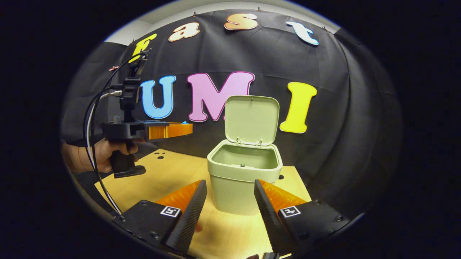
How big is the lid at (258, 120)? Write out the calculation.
Real size ~ 19.0 cm
Endpoints: (225, 117), (277, 122)
Size in the image = sqrt((277 - 225)**2 + (122 - 117)**2) = 52 px
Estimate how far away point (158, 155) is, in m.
0.78
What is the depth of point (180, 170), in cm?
62.5
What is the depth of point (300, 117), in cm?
49.8
